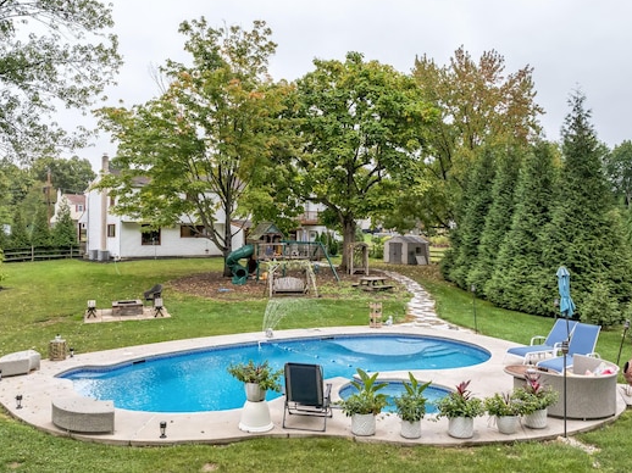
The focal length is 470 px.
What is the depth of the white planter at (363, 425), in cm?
581.6
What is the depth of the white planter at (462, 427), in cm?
573.0
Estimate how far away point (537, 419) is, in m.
6.055
